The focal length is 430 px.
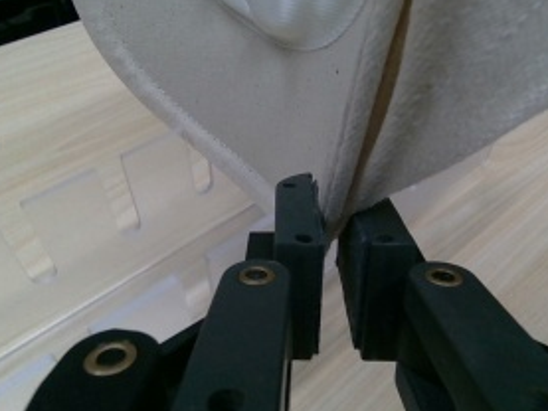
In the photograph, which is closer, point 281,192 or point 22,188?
point 281,192

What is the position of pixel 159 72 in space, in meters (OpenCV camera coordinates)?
(-0.045, -0.053, 0.175)

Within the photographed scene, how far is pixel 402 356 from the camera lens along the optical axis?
0.280 feet

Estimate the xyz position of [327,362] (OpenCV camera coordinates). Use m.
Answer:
(0.023, 0.068, 0.183)

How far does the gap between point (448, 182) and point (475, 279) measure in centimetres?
18.8

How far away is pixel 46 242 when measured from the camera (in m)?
0.176

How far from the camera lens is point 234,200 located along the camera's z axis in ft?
0.789

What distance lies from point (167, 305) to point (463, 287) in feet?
0.529

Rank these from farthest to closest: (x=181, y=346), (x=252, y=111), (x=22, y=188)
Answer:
1. (x=22, y=188)
2. (x=252, y=111)
3. (x=181, y=346)

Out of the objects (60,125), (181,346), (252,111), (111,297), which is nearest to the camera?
(181,346)

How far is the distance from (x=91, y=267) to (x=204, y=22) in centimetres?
11.9

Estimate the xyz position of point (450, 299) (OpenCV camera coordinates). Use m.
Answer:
(0.029, 0.015, 0.068)

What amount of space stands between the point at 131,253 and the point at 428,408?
0.554 ft

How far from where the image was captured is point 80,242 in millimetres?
187

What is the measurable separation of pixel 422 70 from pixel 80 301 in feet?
0.619

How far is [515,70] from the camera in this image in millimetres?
84

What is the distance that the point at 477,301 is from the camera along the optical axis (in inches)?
2.66

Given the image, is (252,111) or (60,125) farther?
(60,125)

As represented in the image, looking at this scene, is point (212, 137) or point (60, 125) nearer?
point (212, 137)

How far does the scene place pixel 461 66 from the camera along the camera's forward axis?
8.2cm

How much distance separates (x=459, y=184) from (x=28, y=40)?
382 mm

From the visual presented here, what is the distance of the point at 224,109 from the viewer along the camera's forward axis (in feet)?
0.547

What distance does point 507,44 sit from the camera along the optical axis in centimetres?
8.0
